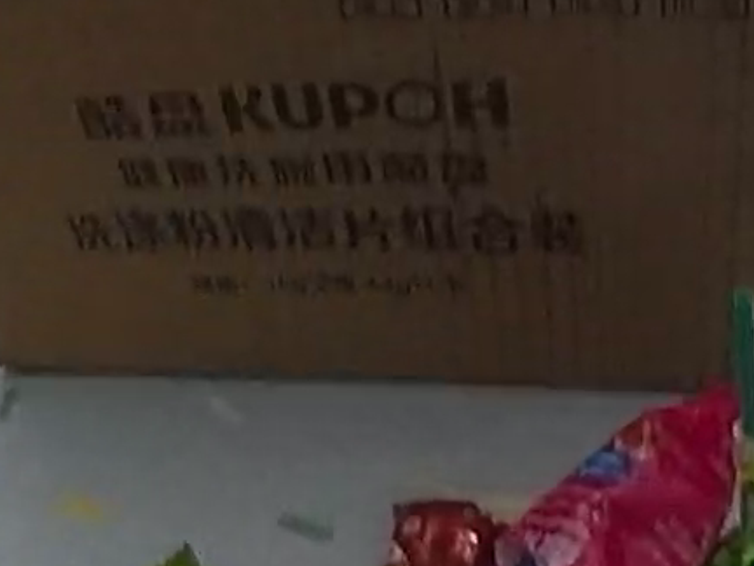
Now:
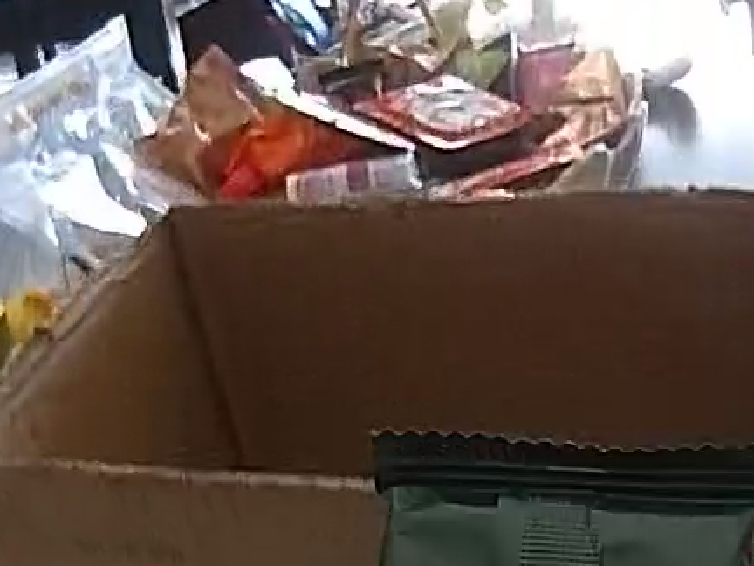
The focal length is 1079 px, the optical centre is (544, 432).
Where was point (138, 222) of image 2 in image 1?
out of view
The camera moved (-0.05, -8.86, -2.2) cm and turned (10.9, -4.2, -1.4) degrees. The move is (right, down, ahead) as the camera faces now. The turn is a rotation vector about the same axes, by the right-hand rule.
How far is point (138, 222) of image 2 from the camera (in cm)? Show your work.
Match in image 1: out of view, so can't triangulate
Depth by eye ≈ 59.6 cm
